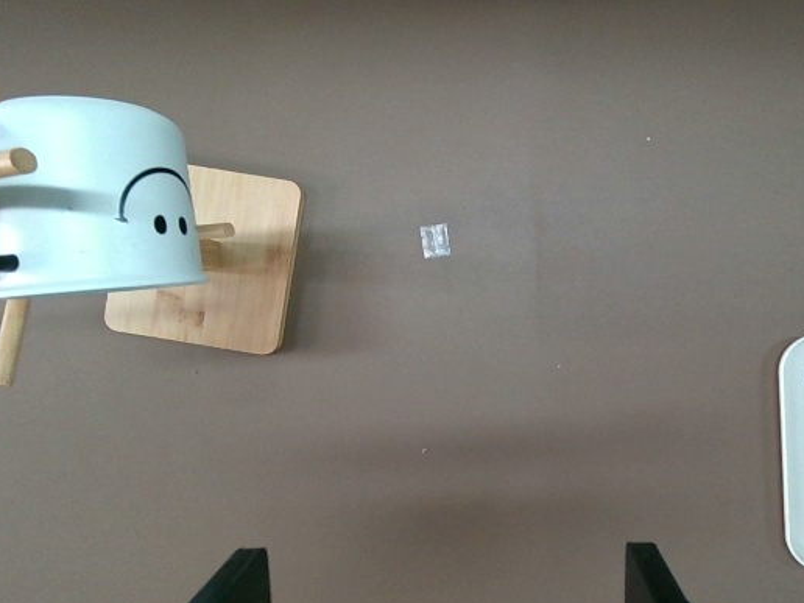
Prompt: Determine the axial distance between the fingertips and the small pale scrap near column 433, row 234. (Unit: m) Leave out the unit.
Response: 0.403

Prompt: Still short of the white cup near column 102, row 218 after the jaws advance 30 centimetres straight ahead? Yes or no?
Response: no

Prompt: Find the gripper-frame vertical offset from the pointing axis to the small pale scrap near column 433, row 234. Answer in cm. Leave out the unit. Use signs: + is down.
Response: -11.6

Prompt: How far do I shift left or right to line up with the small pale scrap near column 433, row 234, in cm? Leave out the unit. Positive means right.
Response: -4.2

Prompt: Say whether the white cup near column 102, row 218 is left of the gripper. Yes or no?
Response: yes

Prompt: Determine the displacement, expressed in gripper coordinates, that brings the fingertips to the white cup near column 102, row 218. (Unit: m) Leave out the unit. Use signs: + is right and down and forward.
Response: -0.167, -0.103, 0.118

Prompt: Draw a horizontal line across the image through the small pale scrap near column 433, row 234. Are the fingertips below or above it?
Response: below

